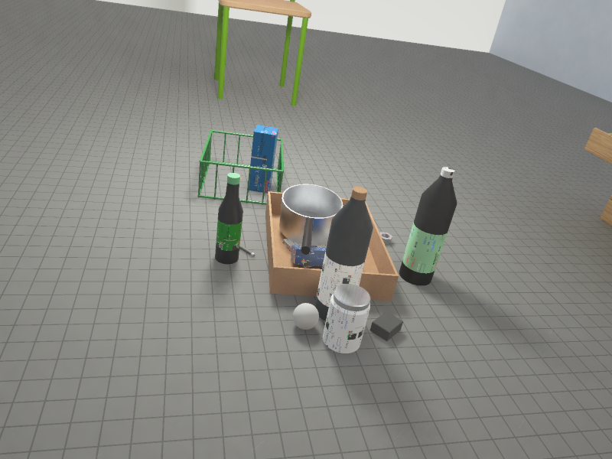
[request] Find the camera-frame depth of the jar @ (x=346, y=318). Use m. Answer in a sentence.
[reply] Relative to the camera, the jar @ (x=346, y=318) sits at a depth of 0.98m.
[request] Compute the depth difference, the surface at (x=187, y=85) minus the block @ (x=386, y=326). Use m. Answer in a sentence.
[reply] Depth-wise, the surface at (x=187, y=85) exceeds the block @ (x=386, y=326) by 1.55m.
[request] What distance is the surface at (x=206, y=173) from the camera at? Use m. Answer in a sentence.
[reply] Looking through the camera, the surface at (x=206, y=173) is about 1.69m away.
